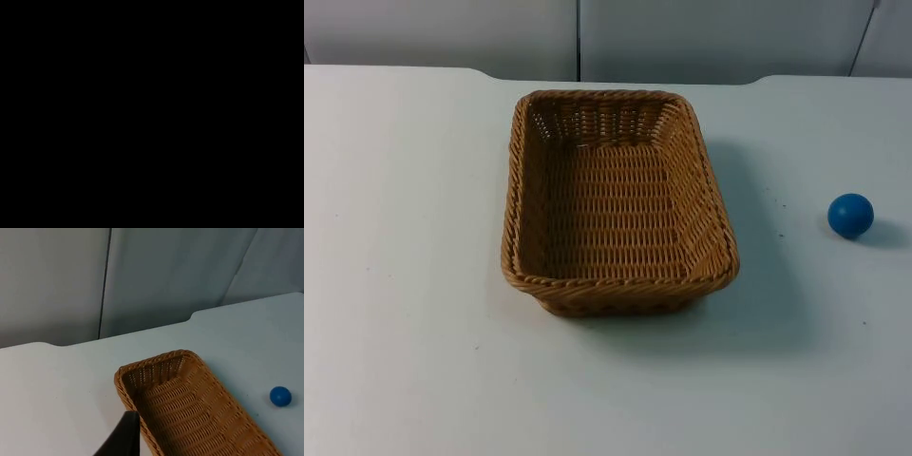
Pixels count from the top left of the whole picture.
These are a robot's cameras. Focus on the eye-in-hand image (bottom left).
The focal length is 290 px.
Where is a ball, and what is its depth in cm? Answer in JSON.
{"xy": [280, 396], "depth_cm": 62.7}
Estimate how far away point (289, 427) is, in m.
0.615
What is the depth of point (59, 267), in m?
0.557
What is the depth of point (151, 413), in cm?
55.6
